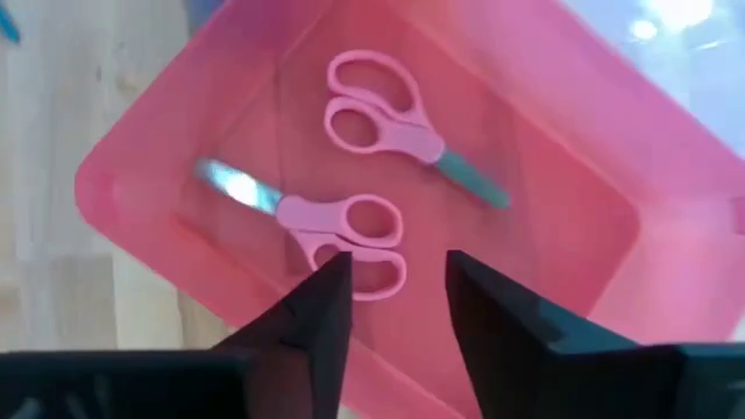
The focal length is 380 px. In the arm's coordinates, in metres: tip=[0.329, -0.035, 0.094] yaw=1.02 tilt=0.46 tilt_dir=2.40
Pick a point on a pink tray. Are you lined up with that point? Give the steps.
Pink tray: pixel (547, 153)
Where the gripper would land: (370, 258)
Error right in the picture ≈ 0.108 m
Error up in the picture ≈ 0.063 m
Picture right, in the arm's axes = (cos(yaw), sin(yaw)) = (cos(1.02), sin(1.02)) = (0.523, 0.852)
Picture up, in the arm's axes = (-sin(yaw), cos(yaw)) = (-0.852, 0.523)
Move = error right × picture right + error up × picture up = 0.108 × (0.523, 0.852) + 0.063 × (-0.852, 0.523) = (0.003, 0.125) m
Goal = tip + move = (0.329, -0.035) + (0.003, 0.125) = (0.332, 0.090) m
Distance to move = √(0.003² + 0.125²) = 0.125 m
Lined up (within 0.02 m)? 0.125 ≥ 0.02, so no
